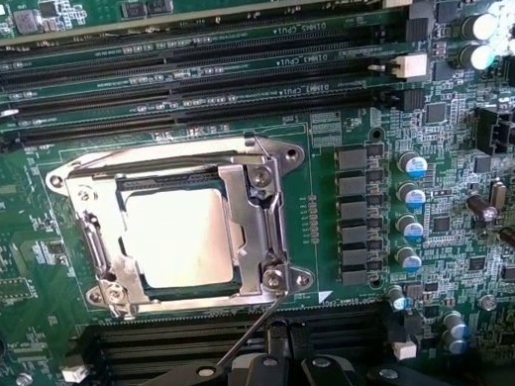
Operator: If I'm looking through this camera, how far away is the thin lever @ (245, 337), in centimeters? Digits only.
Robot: 18
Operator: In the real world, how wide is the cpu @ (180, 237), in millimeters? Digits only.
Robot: 43
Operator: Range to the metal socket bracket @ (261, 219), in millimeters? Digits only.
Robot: 153
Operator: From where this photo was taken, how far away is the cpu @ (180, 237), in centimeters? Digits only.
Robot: 16
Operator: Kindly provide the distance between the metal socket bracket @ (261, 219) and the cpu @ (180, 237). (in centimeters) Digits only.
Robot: 3
